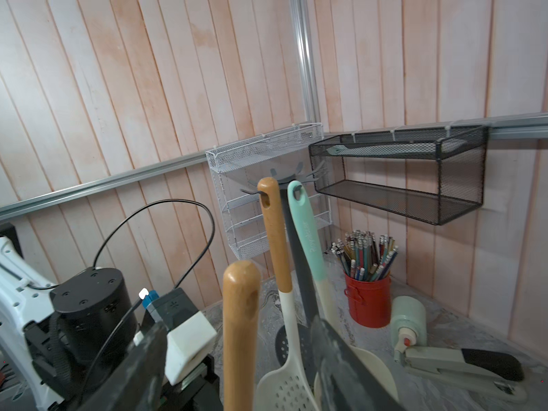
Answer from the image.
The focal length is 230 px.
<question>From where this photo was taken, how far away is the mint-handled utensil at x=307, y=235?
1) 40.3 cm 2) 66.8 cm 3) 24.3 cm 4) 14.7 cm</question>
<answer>3) 24.3 cm</answer>
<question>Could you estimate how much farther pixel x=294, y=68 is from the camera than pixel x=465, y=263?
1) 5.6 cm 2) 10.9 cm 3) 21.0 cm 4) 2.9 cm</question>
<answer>3) 21.0 cm</answer>
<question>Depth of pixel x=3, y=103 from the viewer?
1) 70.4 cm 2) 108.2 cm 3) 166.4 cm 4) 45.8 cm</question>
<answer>4) 45.8 cm</answer>
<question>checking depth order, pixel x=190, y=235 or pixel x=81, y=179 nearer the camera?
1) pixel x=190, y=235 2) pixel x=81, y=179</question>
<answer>2) pixel x=81, y=179</answer>
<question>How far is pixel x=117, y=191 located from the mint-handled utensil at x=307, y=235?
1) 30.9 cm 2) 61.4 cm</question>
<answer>2) 61.4 cm</answer>
